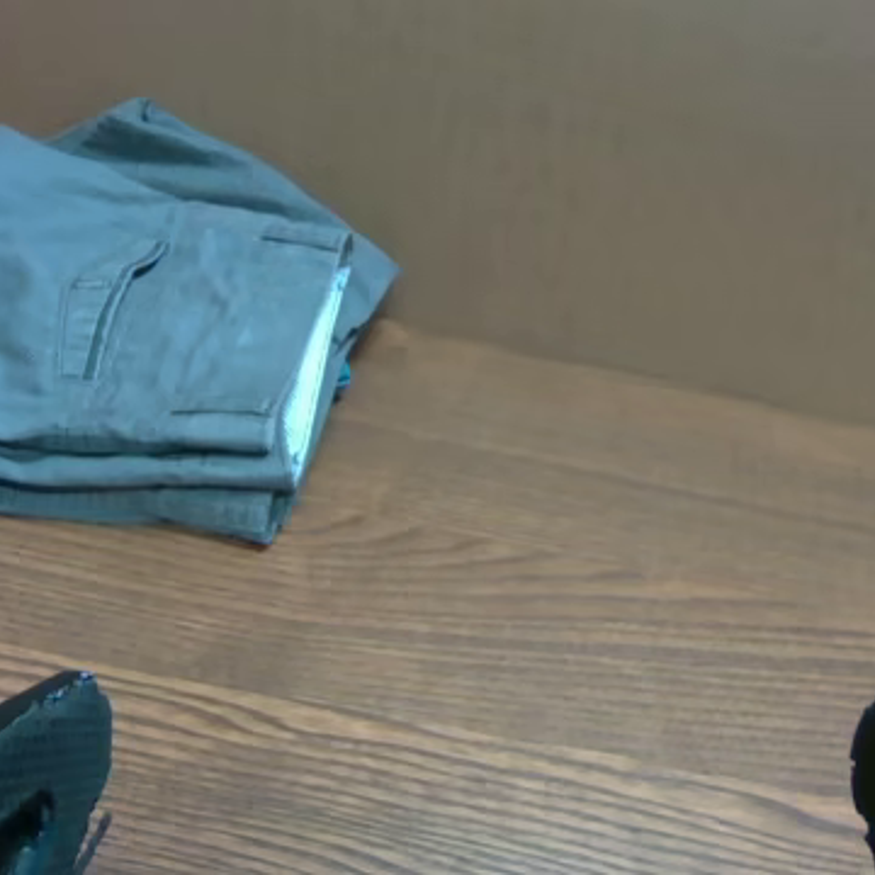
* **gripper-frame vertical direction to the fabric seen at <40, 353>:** down
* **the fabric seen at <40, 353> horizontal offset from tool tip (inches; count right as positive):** -8
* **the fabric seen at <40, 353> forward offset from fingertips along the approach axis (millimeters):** 283
